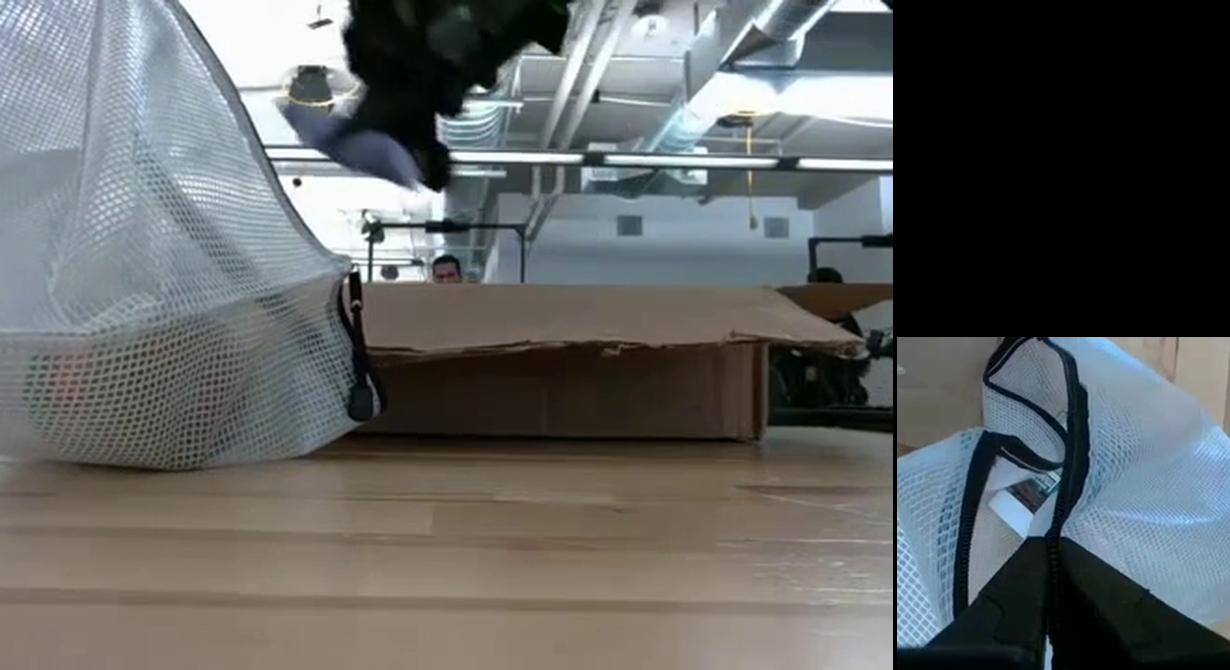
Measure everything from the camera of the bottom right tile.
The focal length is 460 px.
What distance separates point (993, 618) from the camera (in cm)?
6.6

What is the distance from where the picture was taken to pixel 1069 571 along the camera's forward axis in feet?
0.283

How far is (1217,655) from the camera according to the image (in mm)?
41

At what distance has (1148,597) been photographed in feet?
0.250

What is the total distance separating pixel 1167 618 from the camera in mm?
69

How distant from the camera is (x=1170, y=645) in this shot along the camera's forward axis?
61mm

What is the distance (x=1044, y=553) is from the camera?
9.4 centimetres

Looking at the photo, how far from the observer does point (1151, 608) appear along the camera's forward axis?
0.072 meters
